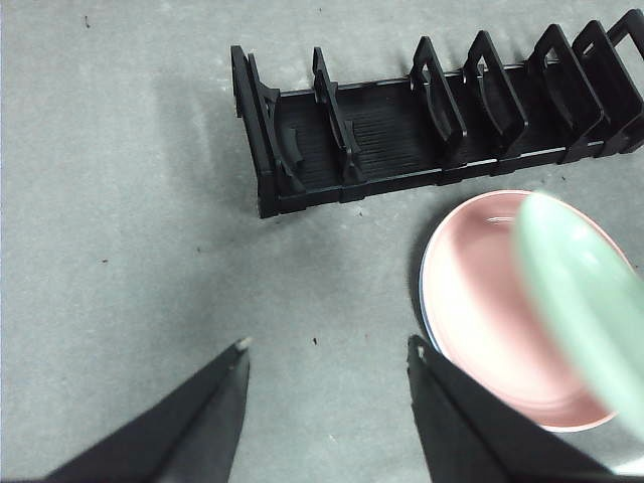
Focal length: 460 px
After a pan to centre the black rack near 430,131 that goes twice as far as needed, on which side of centre does the black rack near 430,131 end up, left or right?
Answer: left
With columns numbered from the left edge, is the column shift that would bring the black rack near 430,131 to the centre negative or positive?
Answer: negative
If this photo were rotated a quarter turn clockwise, which part would the pink plate near 481,321 end up in, top or bottom?
Answer: bottom
